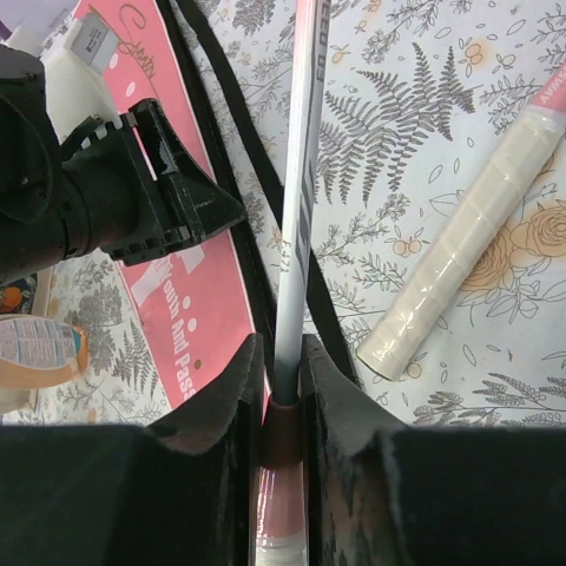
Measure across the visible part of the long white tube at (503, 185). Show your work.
True span ≈ 2.4 cm
Edges: (481, 171), (521, 197)
Span in the image = √((521 - 481)² + (197 - 171)²) = 48 px
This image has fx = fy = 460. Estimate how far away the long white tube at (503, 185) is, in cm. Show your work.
Distance = focal length · true span / span in the image = 460 · 2.4 / 48 = 23.0 cm
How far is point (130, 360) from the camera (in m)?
0.487
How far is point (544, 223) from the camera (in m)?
0.239
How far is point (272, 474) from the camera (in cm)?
11.7
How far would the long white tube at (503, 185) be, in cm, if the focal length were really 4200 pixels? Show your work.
Distance = focal length · true span / span in the image = 4200 · 2.4 / 48 = 210.0 cm
